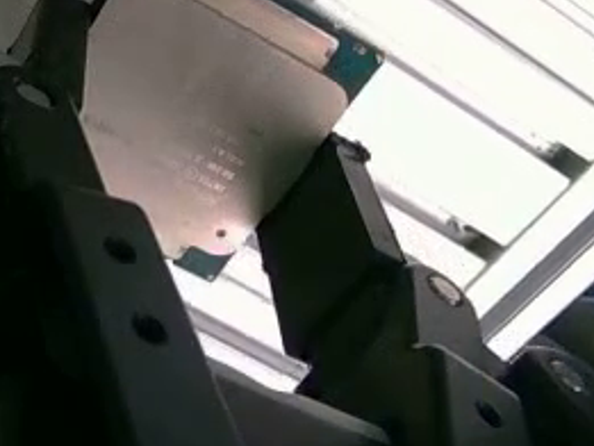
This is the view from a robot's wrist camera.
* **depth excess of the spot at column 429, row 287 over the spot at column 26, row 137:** 29 mm
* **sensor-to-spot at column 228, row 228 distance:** 153 mm
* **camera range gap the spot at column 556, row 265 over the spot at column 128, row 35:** 200 mm
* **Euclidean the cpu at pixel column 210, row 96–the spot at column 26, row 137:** 48 mm
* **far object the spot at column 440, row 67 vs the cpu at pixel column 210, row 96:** The spot at column 440, row 67
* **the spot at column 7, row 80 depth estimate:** 105 mm
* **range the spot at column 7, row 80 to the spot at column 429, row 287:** 61 mm
